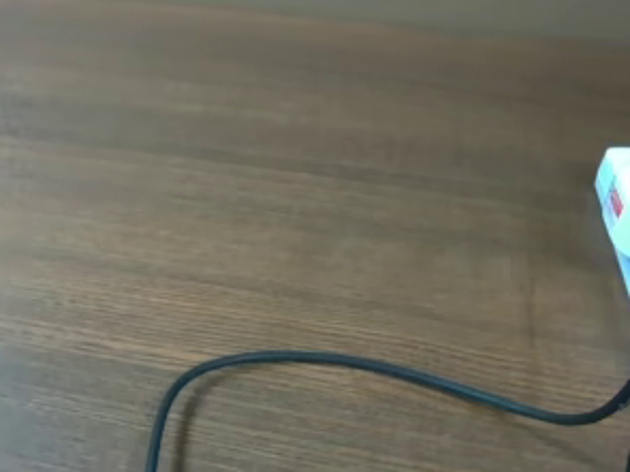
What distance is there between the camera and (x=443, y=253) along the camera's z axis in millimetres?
352

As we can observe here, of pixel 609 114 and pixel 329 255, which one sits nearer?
pixel 329 255

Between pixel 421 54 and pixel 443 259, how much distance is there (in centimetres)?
24.0

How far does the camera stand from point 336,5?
22.68 inches

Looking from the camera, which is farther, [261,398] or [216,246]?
[216,246]

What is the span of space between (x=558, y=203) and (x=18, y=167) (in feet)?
1.004

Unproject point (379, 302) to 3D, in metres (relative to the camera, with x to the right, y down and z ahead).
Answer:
(0.029, 0.030, 0.323)

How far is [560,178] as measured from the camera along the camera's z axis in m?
0.410

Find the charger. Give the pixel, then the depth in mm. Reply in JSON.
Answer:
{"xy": [306, 359], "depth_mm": 294}

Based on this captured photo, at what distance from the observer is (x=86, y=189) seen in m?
0.377

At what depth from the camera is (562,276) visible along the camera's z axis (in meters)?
0.342

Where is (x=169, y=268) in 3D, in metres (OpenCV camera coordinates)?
(-0.070, 0.015, 0.333)

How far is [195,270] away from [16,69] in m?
0.255

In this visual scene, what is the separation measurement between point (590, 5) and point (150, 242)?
1.363ft

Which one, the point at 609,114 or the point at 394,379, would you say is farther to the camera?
the point at 609,114

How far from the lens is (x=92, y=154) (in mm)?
403

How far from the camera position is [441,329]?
12.27 inches

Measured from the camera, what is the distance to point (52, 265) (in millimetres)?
329
